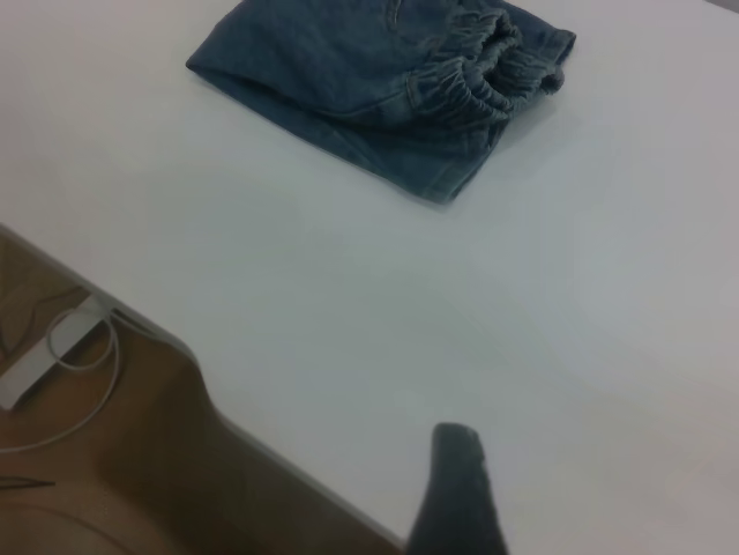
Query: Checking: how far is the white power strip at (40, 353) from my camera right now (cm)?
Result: 139.6 centimetres
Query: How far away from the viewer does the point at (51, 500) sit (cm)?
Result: 124.0 centimetres
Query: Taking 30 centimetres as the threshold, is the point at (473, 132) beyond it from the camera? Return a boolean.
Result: True
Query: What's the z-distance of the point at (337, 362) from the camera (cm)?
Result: 44.8 centimetres
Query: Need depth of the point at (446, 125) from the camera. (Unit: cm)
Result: 52.3 centimetres
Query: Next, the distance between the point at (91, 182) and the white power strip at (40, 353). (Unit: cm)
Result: 99.4 centimetres
